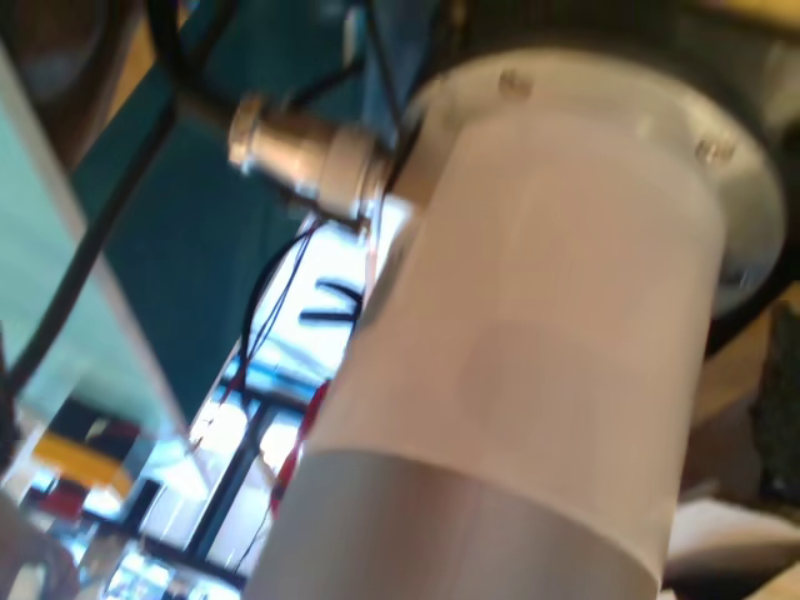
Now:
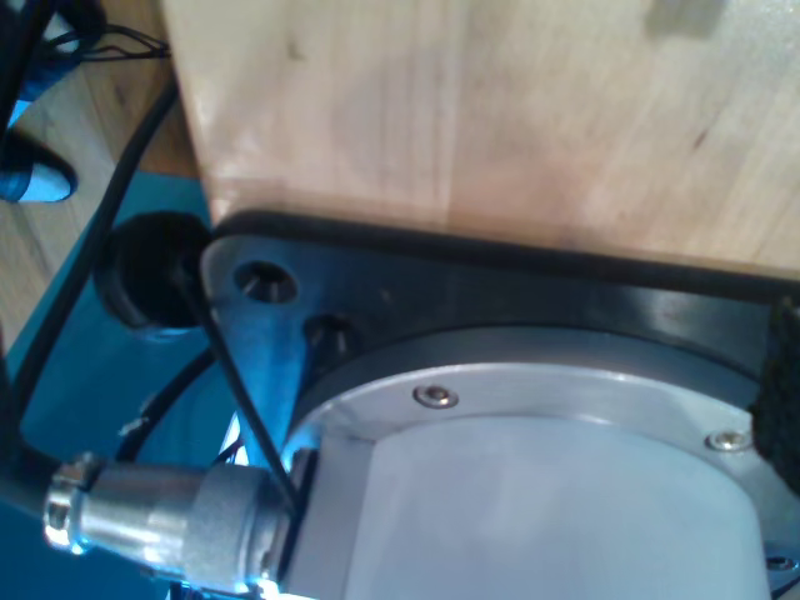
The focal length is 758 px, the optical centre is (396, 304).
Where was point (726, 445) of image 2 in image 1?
[715, 160]
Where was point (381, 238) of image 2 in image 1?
out of view
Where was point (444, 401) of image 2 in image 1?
[519, 94]
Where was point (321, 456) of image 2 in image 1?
[421, 134]
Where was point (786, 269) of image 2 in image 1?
[779, 23]
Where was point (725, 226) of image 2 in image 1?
out of view
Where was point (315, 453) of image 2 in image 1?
[416, 132]
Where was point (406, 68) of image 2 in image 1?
out of view
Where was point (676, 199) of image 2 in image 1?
out of view
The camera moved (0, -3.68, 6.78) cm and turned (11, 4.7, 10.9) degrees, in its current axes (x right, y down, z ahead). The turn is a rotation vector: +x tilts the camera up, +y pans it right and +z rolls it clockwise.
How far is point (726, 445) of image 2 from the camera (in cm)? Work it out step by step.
Match in image 1: (715, 160)
Lens distortion: small
With the camera's turn undone = (715, 160) rotated by (-11, -4.7, -10.9) degrees = (620, 260)
Disparity in y = 260 - 445 = -185 px
Pixels from centre = 260 - 304 = -44 px
Depth = (focal length * move down - pixels from centre * move ahead) / disparity = (758 * (-3.68) - (-44) * 6.78) / (-185) = (-2789.44 - (-298.32)) / (-185) = -2491.12 / (-185) = 13.5 cm
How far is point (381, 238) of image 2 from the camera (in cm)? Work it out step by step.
Match in image 1: out of view, so can't triangulate
Depth by eye ≈ 12.6 cm
